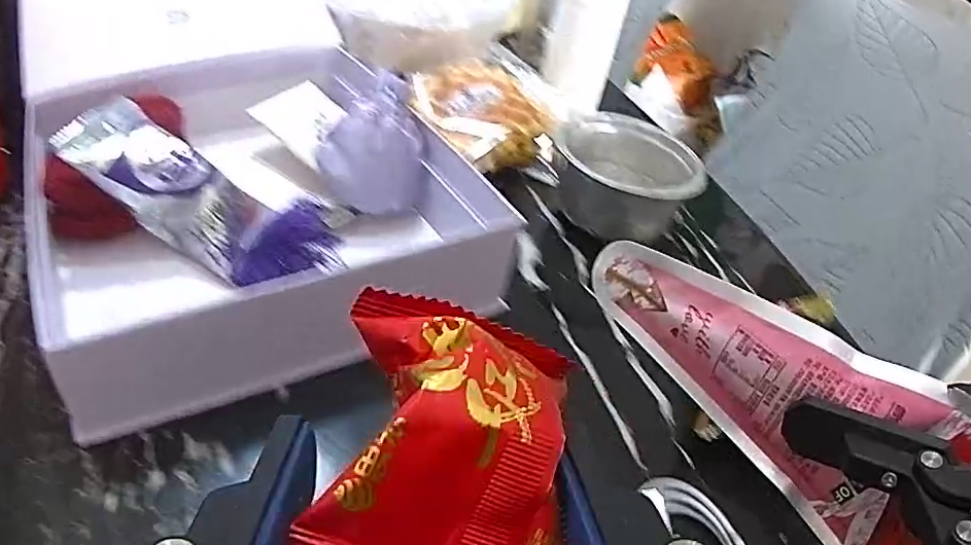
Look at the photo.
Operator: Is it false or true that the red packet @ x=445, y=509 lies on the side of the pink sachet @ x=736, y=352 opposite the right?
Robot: True.
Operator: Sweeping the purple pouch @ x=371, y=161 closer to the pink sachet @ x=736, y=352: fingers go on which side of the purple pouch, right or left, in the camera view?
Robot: Left.
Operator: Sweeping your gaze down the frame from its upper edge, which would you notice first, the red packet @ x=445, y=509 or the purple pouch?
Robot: The purple pouch.
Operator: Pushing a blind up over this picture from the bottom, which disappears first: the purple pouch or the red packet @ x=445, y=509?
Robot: The red packet.
